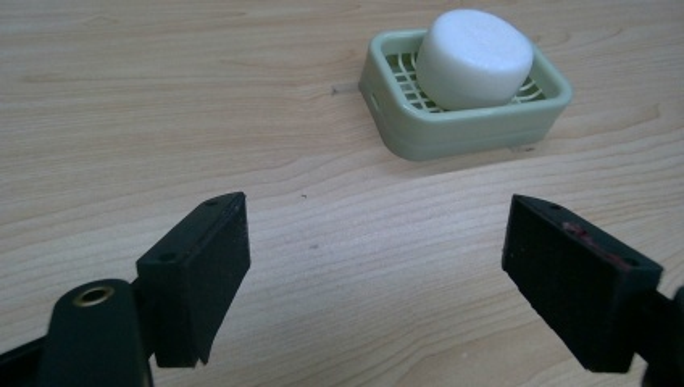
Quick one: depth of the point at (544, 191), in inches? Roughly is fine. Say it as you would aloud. nine inches
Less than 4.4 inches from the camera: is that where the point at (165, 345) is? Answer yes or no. yes
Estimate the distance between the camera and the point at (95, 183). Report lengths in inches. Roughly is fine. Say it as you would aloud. seven inches
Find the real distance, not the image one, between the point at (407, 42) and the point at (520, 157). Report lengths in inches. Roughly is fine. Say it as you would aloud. four inches
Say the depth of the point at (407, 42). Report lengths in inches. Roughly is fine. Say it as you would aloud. nine inches
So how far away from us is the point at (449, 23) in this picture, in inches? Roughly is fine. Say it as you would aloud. eight inches
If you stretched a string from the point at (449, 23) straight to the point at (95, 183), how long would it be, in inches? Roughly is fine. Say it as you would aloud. nine inches
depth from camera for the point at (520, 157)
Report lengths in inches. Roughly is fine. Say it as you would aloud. nine inches
